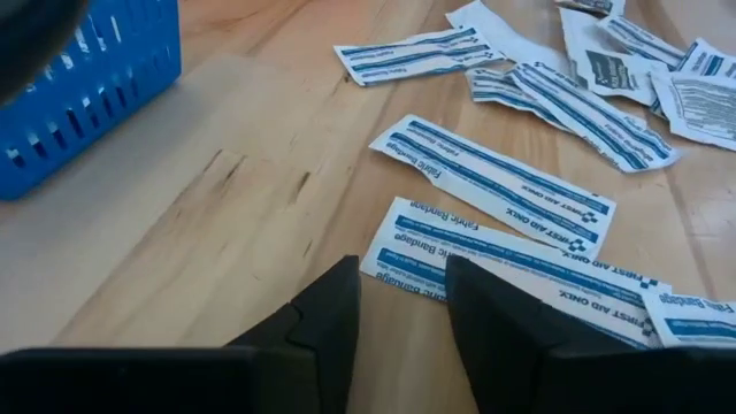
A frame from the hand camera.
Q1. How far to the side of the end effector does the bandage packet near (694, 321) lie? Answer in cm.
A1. Right by 8.6 centimetres.

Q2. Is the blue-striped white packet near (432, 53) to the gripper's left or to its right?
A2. Right.

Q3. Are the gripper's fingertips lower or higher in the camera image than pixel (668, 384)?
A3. Higher.

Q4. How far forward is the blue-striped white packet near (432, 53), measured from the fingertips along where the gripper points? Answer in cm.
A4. ~12.6 centimetres.

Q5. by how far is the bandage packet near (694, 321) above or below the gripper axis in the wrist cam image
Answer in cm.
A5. Down by 1.3 centimetres.

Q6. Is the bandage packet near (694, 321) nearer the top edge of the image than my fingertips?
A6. No.

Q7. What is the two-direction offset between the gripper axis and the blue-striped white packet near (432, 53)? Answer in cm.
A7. Right by 2.4 centimetres and up by 6.7 centimetres.

